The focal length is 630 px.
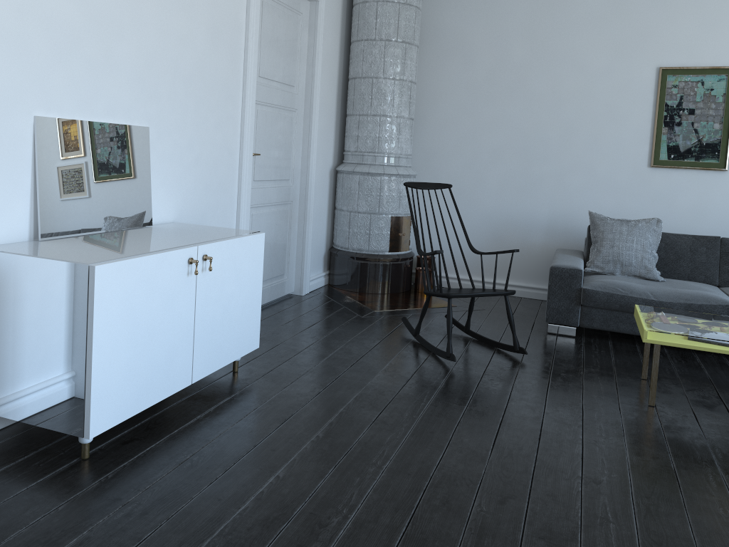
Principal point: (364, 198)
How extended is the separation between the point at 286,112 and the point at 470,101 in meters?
1.80

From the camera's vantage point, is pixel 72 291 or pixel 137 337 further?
pixel 137 337

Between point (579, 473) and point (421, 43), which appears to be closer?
point (579, 473)

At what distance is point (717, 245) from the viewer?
4.70m

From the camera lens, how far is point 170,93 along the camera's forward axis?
3327 millimetres

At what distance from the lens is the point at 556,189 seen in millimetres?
5427

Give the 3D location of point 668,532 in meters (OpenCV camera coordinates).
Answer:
(0.99, 1.09, 2.04)

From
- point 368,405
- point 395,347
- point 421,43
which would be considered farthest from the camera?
point 421,43

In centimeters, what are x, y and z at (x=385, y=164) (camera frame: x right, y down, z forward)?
(18, -29, 531)

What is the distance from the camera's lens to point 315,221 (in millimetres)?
5269

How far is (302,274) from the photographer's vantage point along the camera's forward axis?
5080mm

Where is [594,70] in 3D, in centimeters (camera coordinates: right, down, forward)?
(193, -108, 528)

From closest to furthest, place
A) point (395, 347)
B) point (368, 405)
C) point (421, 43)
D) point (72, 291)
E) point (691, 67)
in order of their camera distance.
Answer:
point (72, 291) → point (368, 405) → point (395, 347) → point (691, 67) → point (421, 43)

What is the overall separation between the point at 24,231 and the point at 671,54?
4807 mm

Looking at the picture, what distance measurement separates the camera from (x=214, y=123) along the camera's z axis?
12.3 feet

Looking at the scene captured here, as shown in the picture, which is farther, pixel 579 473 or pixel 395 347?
pixel 395 347

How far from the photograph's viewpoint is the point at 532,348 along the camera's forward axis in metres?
4.01

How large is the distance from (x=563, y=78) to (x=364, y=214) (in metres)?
2.07

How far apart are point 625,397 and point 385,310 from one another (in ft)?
6.36

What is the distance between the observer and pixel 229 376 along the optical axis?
319 centimetres

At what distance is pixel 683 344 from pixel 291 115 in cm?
308

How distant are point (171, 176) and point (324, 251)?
90.6 inches

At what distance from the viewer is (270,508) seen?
2037 mm
